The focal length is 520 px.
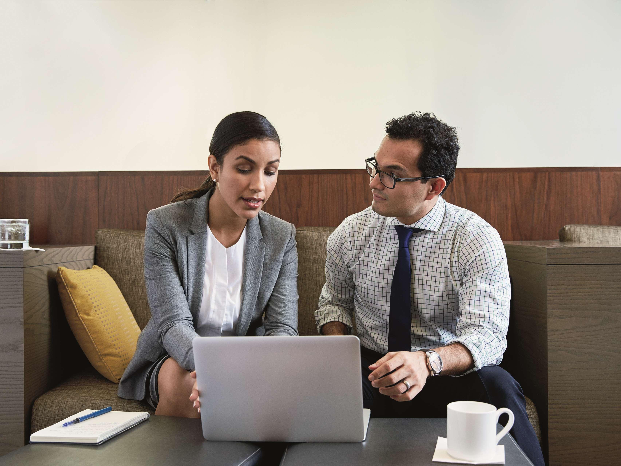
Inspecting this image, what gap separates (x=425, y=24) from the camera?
2.36 metres

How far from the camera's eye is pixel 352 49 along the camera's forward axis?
2390 mm

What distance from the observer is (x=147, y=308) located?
6.80ft

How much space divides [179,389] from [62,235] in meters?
1.37

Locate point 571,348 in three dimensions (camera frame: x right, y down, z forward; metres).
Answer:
(0.77, 0.34, 1.53)

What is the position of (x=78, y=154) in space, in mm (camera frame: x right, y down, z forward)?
(-1090, -367, 2436)

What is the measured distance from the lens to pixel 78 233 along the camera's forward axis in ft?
7.84

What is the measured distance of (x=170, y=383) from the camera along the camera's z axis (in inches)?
54.2

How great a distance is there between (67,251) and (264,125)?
96 cm

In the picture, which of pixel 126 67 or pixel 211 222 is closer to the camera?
pixel 211 222

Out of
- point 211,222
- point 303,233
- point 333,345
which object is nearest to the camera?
point 333,345

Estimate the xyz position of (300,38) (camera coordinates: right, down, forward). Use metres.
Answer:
(-0.05, -0.90, 2.40)

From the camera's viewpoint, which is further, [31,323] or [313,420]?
[31,323]

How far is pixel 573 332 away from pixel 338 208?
1112 mm

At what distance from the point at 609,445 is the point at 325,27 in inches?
78.0

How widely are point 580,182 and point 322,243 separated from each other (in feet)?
3.87

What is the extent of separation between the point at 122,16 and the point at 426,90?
146 cm

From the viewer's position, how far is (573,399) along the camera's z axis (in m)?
1.53

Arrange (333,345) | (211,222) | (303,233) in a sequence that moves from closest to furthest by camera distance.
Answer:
(333,345), (211,222), (303,233)

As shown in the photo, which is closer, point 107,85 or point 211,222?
point 211,222

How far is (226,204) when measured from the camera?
61.3 inches

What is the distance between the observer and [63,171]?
2.41m

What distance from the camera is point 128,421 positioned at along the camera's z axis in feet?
3.60
